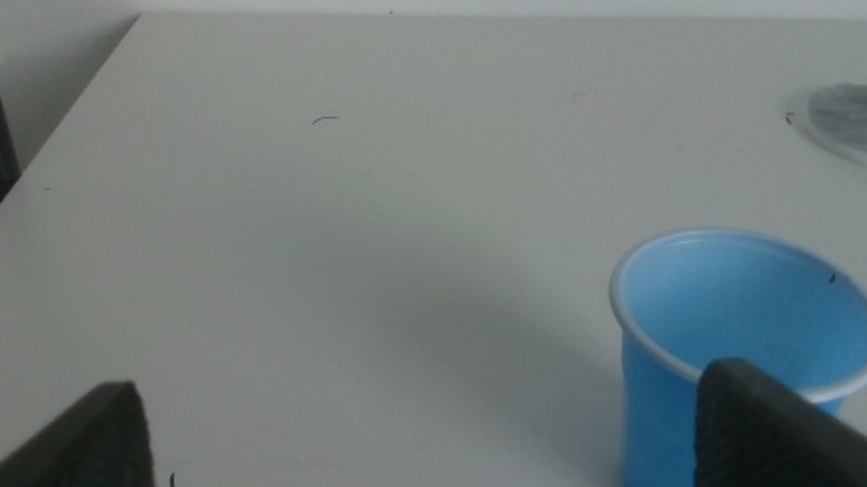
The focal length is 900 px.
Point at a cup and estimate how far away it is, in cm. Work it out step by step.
Pixel: (721, 293)
Edges: (625, 435), (813, 256)
Span in pixels = √((813 − 625)² + (435 − 256)²) = 260 px
Real span ≈ 7.7 cm
Distance from the camera = focal length × real span ÷ span in pixels = 900 × 7.7 ÷ 260 = 26.7 cm
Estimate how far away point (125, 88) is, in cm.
54.3
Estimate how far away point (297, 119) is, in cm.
50.8
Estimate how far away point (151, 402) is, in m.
0.325
